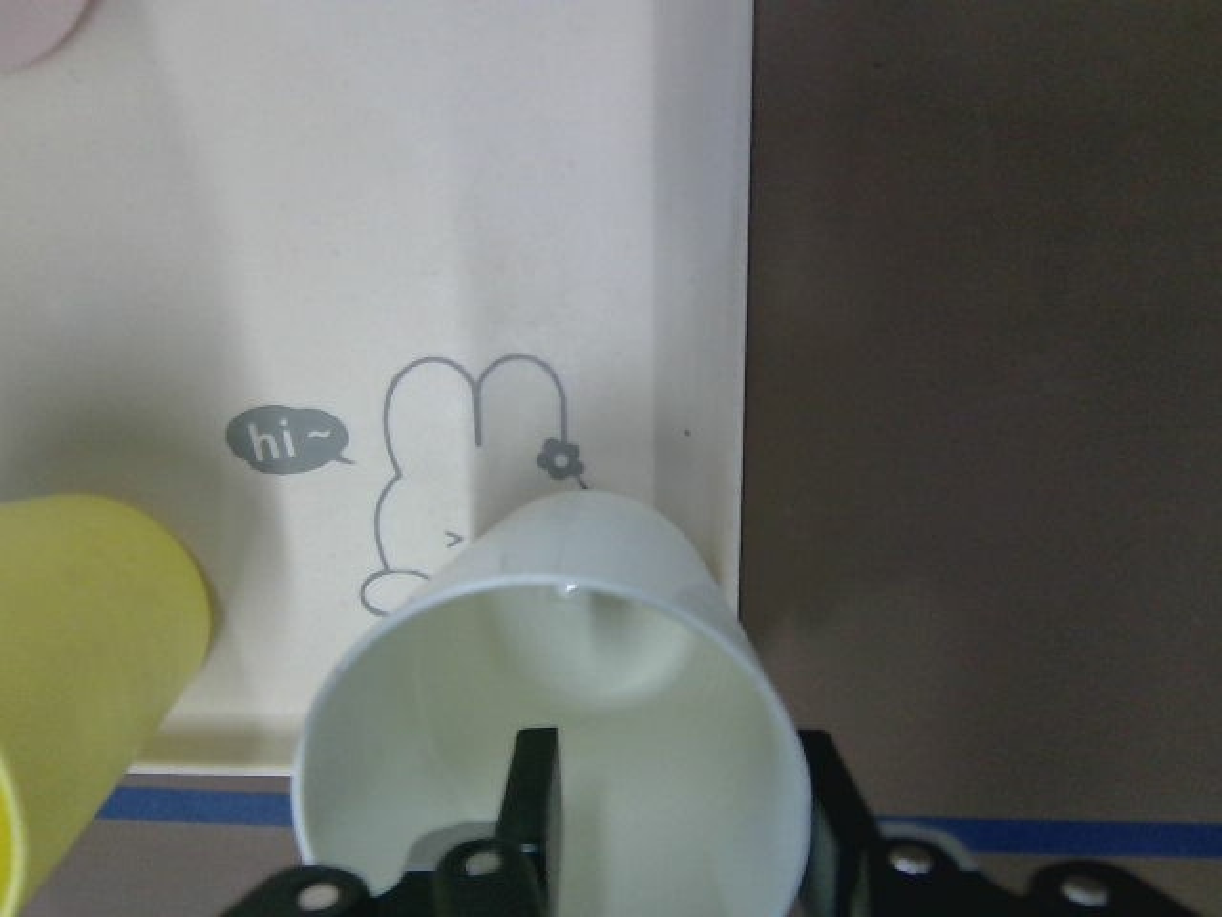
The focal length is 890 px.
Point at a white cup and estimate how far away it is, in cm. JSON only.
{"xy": [573, 633], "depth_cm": 21.5}
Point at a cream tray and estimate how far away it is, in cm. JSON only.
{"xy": [191, 287], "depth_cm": 19.8}
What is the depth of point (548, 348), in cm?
19.8
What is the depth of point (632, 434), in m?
0.202
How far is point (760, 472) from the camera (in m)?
0.205
